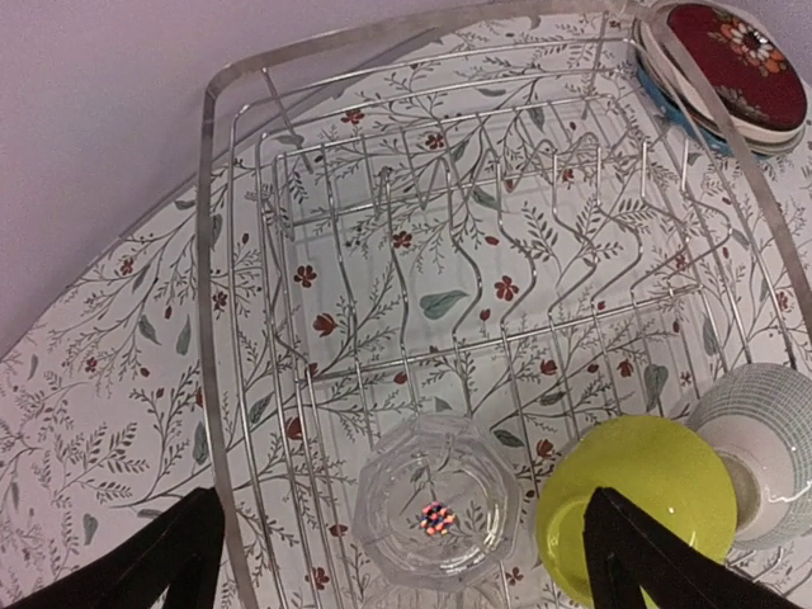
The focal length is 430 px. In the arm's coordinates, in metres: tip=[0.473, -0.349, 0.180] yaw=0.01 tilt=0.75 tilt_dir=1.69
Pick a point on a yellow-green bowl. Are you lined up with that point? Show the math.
Yellow-green bowl: pixel (650, 457)
Spot straight below the gripper: (430, 461)
Offset right in the picture ≈ 0.103 m
Offset up in the picture ≈ 0.002 m
Picture right, in the arm's axes = (cos(yaw), sin(yaw)) = (cos(0.01), sin(0.01)) = (1.000, 0.010)
Picture up, in the arm's axes = (-sin(yaw), cos(yaw)) = (-0.010, 1.000)
Move = offset right * picture right + offset up * picture up = 0.103 * (1.000, 0.010) + 0.002 * (-0.010, 1.000) = (0.103, 0.003) m
Goal = tip + move = (0.473, -0.349) + (0.103, 0.003) = (0.576, -0.346) m
Distance to move = sqrt(0.103^2 + 0.003^2) = 0.103 m
Lined up (within 0.02 m)? 0.103 >= 0.02, so no
